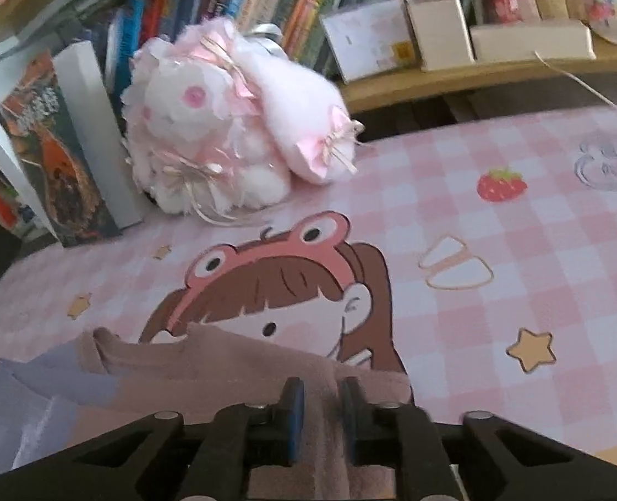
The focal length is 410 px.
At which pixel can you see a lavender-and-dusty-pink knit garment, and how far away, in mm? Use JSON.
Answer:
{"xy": [222, 379], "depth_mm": 198}

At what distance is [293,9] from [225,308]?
32.1cm

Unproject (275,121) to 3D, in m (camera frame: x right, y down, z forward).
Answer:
(-0.026, -0.101, 0.309)

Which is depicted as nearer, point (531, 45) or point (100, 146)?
point (531, 45)

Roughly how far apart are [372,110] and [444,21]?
0.120m

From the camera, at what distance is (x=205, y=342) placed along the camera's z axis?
0.231 m

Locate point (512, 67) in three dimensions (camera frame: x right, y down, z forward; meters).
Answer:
(0.190, -0.178, 0.326)

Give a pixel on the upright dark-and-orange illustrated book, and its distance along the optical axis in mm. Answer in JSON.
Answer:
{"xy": [51, 165], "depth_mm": 421}

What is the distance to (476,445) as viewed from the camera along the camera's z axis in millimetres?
71

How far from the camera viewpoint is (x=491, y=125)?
334mm

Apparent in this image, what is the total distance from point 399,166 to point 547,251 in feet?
0.500

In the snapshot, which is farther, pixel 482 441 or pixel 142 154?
pixel 142 154

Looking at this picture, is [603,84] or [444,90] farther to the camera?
[603,84]

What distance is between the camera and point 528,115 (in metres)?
0.330

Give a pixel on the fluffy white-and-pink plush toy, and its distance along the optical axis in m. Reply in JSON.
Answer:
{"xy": [227, 121], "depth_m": 0.310}

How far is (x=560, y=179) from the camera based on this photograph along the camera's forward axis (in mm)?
255

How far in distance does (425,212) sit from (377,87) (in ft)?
0.552

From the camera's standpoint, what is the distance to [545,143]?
291mm

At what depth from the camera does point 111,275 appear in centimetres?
39.1

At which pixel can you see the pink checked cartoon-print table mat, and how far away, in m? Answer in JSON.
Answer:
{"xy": [579, 264], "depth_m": 0.200}

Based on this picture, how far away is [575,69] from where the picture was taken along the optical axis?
0.301 meters
